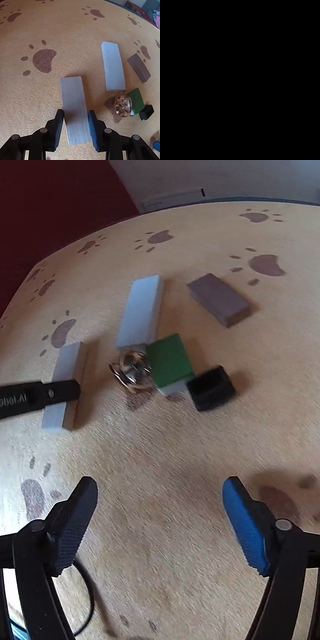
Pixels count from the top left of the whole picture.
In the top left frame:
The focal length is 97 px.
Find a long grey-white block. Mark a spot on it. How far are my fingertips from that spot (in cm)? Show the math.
Where the fingertips would meet: pixel (75, 112), depth ≈ 13.1 cm
Long grey-white block: pixel (73, 100), depth ≈ 12.0 cm
Forward = object depth − fingertip depth = 12.0 − 13.1 = -1.1 cm
Right of the fingertips ≈ -0.2 cm
Down from the fingertips ≈ -1.8 cm
Straight-line distance = √(forward² + right² + down²) = √((-1.1)² + (-0.2)² + (-1.8)²) = 2.1 cm
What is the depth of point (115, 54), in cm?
15.4
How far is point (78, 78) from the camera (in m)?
0.13
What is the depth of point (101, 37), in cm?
17.7
